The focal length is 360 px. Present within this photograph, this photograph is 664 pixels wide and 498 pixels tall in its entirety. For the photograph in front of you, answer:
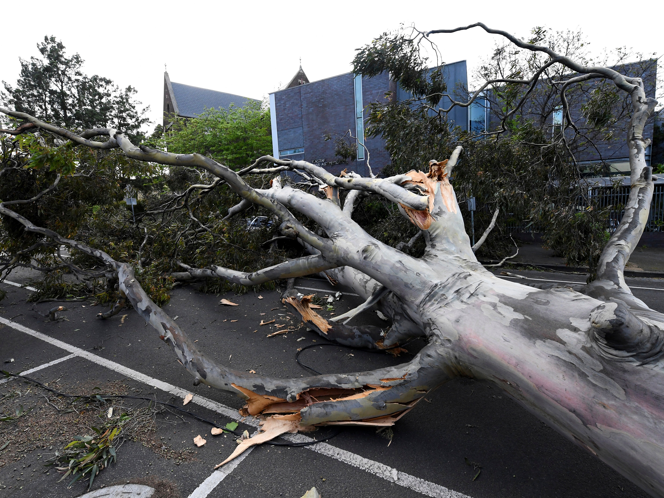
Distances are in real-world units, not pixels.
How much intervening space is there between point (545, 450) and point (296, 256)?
21.0 ft

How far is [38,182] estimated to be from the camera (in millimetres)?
6173

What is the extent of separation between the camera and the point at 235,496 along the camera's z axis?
218cm

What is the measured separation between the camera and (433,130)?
6.90 m

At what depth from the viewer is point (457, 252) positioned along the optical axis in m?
3.30

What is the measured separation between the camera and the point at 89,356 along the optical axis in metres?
4.29

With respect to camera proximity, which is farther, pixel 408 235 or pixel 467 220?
pixel 467 220

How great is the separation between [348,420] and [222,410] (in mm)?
1170

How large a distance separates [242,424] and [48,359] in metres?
2.89

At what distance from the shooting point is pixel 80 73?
2336 cm

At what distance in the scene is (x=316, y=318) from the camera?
4.49 m

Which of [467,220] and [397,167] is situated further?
[467,220]

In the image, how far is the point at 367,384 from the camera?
2654 mm

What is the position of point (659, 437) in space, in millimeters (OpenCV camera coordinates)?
(1360, 780, 1420)

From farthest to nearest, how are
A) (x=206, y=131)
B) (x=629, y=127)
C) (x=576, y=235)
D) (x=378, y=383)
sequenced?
1. (x=206, y=131)
2. (x=576, y=235)
3. (x=629, y=127)
4. (x=378, y=383)

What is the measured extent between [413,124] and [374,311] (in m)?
3.68

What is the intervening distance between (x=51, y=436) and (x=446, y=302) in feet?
10.4

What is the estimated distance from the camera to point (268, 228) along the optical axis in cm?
788

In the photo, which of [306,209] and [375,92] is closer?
[306,209]

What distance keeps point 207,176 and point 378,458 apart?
735cm

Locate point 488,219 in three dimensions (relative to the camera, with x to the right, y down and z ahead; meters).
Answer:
(4.17, -0.79, 9.28)

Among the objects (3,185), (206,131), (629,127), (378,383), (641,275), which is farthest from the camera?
(206,131)

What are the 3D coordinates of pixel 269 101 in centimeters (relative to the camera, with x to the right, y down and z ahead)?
(-360, -865, 2091)
